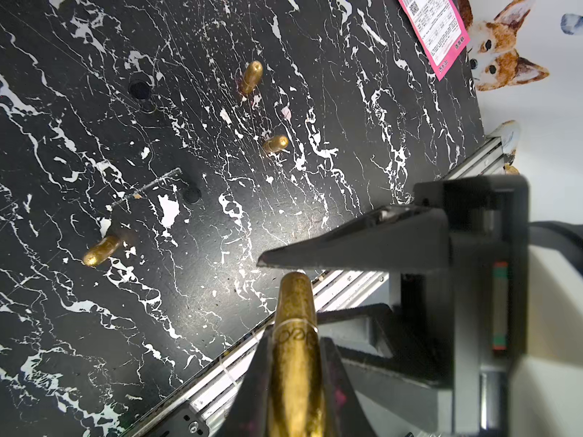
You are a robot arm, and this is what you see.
depth to point x=153, y=275 = 13.6 inches
the cap at pixel x=294, y=295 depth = 4.5 inches
dist the cap at pixel x=294, y=295 to the black marble-patterned tabletop at pixel x=72, y=321 = 14.0 inches
camera range to point x=194, y=239 = 14.0 inches
point x=418, y=30 distance from viewpoint = 16.9 inches
Euclidean distance point x=153, y=275 to point x=84, y=54 = 10.3 inches
